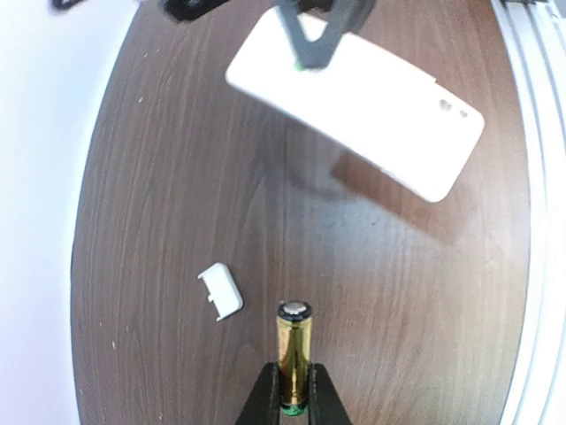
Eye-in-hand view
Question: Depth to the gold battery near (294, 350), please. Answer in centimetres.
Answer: 8.1 centimeters.

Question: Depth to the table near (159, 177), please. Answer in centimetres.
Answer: 38.8 centimeters.

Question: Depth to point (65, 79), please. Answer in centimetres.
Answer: 45.6 centimeters.

